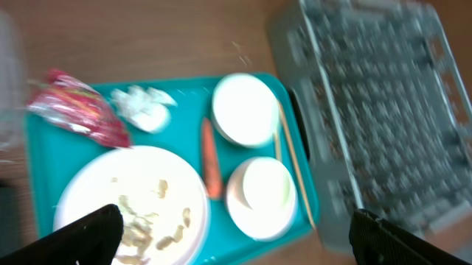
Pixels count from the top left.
- Excluding the object nearer the left edge of the view, which one remains, the red wrapper or the carrot?
= the carrot
- If I nudge the red wrapper horizontally to increase its separation from the gripper, does it move left or right?
= left
